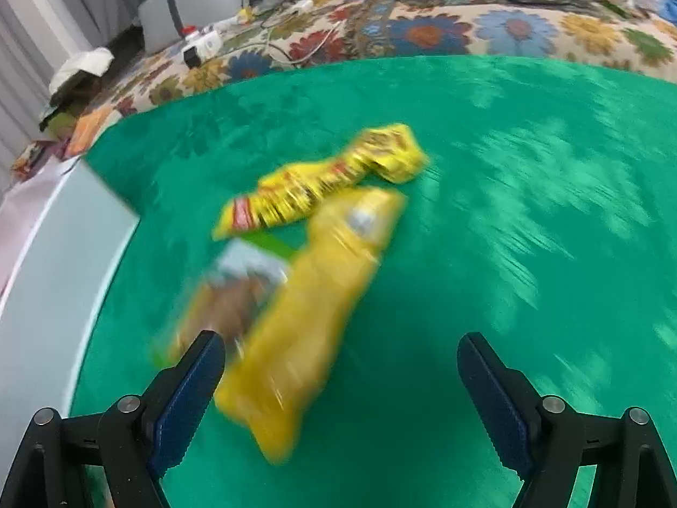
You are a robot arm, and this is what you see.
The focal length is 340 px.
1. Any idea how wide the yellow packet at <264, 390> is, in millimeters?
45 millimeters
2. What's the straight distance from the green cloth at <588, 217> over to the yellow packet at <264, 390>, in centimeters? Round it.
22 centimeters
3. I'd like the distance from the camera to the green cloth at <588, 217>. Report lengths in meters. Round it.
0.17 meters
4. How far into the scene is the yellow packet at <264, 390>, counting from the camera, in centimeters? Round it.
16 centimeters
